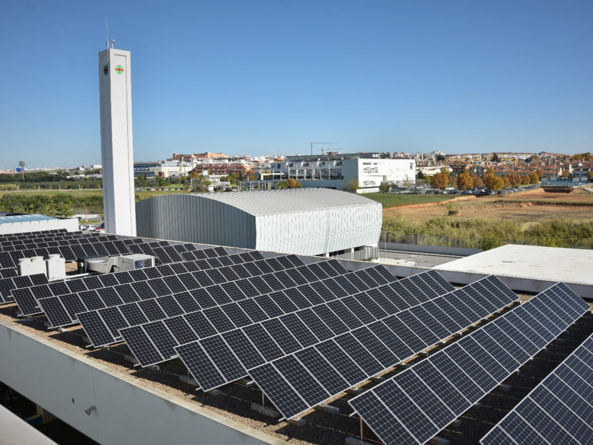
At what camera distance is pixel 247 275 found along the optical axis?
60.6 feet

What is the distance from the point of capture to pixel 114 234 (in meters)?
33.2

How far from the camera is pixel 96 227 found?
6229cm

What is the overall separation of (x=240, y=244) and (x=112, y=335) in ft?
72.7

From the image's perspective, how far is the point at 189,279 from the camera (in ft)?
55.5

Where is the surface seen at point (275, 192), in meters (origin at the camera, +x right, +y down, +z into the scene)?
(-1.78, -2.62, 43.57)

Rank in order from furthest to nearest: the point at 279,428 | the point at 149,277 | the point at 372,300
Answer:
the point at 149,277, the point at 372,300, the point at 279,428

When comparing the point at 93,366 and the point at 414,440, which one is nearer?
the point at 414,440

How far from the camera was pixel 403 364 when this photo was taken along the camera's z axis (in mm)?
11202

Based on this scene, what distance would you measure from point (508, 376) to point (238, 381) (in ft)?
17.7

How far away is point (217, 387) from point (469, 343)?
5.27 m

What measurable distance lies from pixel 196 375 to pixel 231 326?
118 inches

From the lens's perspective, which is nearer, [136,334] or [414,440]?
[414,440]

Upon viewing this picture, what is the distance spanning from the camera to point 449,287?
16.3m

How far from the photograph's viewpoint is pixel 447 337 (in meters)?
12.0

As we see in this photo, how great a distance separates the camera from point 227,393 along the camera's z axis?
32.5 feet

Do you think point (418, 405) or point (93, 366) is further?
point (93, 366)

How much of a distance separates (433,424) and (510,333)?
499cm

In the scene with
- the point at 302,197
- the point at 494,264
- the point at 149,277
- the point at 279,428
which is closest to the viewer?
the point at 279,428

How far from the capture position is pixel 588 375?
372 inches

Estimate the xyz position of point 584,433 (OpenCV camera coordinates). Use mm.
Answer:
(4507, 3307, 7657)

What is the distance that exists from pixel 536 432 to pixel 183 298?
9.80 m

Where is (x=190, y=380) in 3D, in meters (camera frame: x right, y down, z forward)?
(-2.17, 3.22, 10.36)
